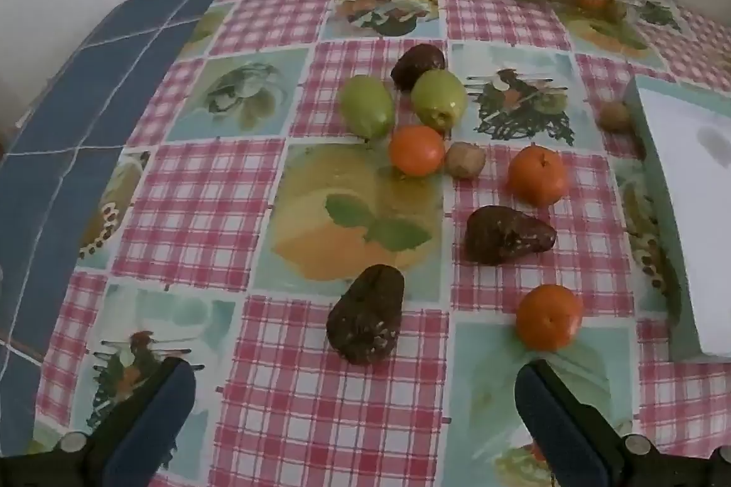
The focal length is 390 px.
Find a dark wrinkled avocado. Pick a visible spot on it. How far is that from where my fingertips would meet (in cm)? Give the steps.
Where the fingertips would meet: at (350, 347), depth ≈ 13.1 cm
Dark wrinkled avocado: at (363, 322), depth ≈ 18.9 cm
Ahead = object depth - fingertip depth = 18.9 - 13.1 = 5.8 cm
Right of the fingertips ≈ 0.7 cm
Down from the fingertips ≈ 0.3 cm
Total distance = √(ahead² + right² + down²) = √(5.8² + 0.7² + 0.3²) = 5.8 cm
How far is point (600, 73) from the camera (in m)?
0.28
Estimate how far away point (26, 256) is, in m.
0.28
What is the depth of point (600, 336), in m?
0.19
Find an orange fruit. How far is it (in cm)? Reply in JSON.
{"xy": [549, 317], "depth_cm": 17.8}
